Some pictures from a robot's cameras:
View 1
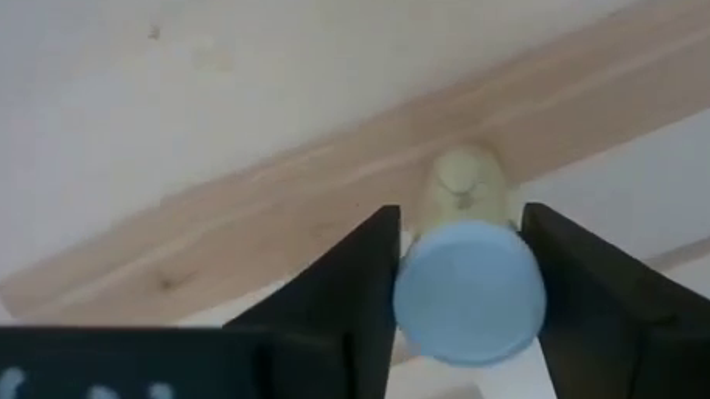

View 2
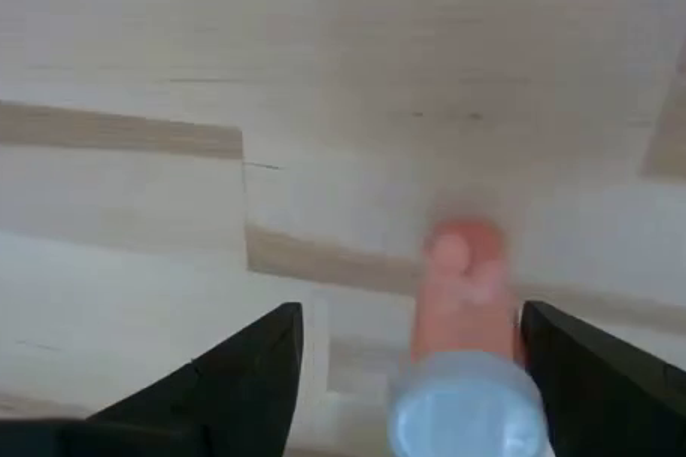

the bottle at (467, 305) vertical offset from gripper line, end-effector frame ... 0.6 centimetres up
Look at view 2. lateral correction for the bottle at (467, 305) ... right
